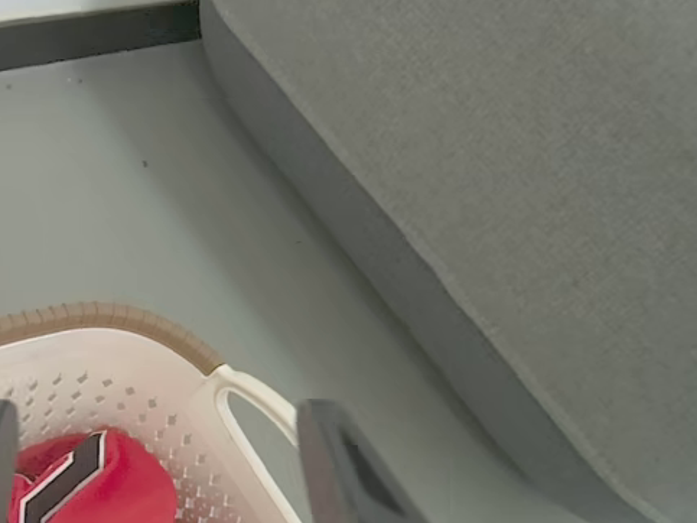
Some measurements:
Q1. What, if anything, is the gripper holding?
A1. Nothing that can be seen

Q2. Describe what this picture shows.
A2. A pale plastic basket with a red item in it sits on a grey floor beside a large piece of grey upholstered furniture, with blurry gripper fingers at the bottom edge.

Q3. checking depth order, the spot at (74, 392) or the spot at (420, 55) nearer the camera?
A3. It's the spot at (74, 392).

Q4. farther from camera: the spot at (156, 243) or the spot at (150, 107)?
A4. The spot at (150, 107), it's more distant.

Q5. How do the spot at (686, 16) and the spot at (513, 276) compare, which is closer to the camera?
A5. Should be the spot at (686, 16).

Q6. Which has the lower depth value, the seat located at (665, 181) or the spot at (25, 49)?
A6. the seat located at (665, 181)

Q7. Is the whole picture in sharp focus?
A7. No, it's a bit soft, and the gripper is blurry

